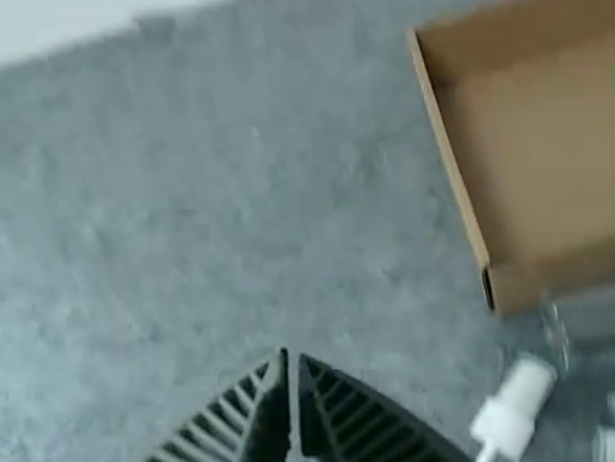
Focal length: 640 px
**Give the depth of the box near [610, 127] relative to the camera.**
Roughly 33.1 centimetres.

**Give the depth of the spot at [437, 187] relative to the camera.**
Roughly 34.9 centimetres.

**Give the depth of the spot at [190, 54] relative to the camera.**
Roughly 47.3 centimetres.

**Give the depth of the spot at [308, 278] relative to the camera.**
Roughly 34.5 centimetres.

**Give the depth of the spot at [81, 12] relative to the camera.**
Roughly 51.0 centimetres.

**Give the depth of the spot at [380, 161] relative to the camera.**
Roughly 37.0 centimetres.

